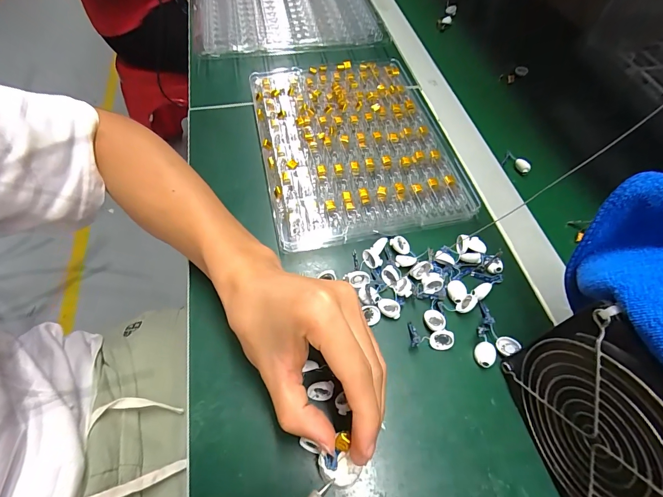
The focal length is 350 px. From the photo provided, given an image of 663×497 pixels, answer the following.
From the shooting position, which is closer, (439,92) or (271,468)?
(271,468)

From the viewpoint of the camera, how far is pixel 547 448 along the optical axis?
232 mm

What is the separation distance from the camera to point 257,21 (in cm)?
50.4

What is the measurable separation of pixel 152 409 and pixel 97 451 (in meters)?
0.072

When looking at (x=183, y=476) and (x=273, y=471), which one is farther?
(x=183, y=476)

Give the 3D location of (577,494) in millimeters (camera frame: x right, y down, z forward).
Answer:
(151, 151, 213)

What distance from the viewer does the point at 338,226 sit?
0.323 metres

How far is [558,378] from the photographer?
0.210 meters

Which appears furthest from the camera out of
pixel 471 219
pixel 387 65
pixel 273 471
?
pixel 387 65

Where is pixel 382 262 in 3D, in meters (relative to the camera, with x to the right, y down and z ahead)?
(0.045, 0.012, 0.309)

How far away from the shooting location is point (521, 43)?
634 mm

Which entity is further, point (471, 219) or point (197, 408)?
point (471, 219)

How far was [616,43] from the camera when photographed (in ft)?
1.812

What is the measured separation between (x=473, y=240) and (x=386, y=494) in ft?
0.704

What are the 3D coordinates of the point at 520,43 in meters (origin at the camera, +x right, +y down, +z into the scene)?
(0.344, -0.375, 0.635)

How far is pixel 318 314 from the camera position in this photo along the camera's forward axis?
0.186m

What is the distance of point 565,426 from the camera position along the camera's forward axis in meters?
0.212

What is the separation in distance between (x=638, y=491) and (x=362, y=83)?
1.420ft

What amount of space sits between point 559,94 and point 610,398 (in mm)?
641

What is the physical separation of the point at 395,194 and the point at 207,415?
0.810 feet

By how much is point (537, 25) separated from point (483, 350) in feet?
2.122

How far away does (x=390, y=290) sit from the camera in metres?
0.300

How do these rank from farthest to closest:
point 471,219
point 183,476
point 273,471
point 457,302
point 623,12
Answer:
point 623,12 → point 183,476 → point 471,219 → point 457,302 → point 273,471
